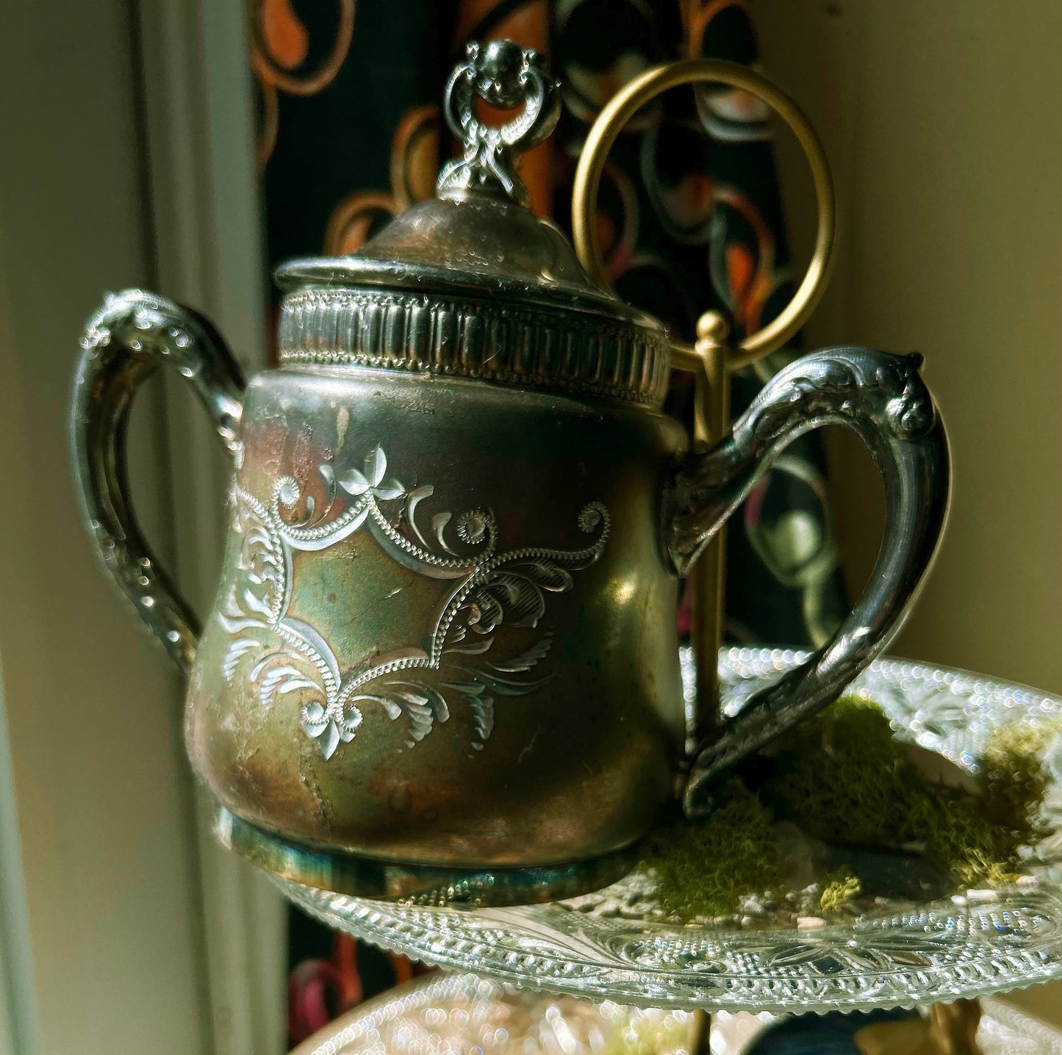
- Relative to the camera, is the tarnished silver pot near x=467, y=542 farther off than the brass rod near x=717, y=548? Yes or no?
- No
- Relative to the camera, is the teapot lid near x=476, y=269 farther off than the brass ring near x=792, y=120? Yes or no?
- No
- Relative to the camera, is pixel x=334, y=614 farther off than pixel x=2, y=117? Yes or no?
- No
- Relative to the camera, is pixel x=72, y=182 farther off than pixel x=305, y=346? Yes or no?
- Yes
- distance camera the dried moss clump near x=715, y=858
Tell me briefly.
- Maybe 298 mm.
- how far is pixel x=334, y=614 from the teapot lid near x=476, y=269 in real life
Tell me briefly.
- Roughly 73 mm.
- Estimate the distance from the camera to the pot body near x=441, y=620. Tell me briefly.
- Approximately 271 mm.
